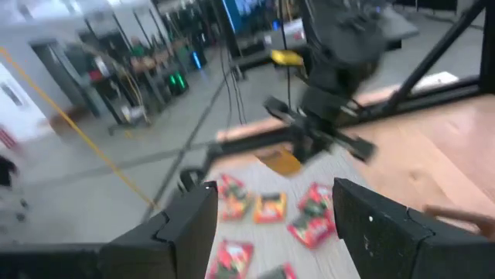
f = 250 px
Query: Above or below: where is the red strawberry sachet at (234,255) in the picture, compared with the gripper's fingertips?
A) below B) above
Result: A
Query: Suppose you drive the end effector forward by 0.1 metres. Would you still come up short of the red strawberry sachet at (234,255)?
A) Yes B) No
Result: A
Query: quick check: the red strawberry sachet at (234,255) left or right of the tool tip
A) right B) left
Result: B
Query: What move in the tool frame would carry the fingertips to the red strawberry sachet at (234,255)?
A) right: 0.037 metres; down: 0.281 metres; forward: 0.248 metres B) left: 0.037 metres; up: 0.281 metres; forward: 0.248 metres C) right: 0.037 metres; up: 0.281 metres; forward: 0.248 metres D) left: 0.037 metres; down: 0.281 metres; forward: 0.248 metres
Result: D
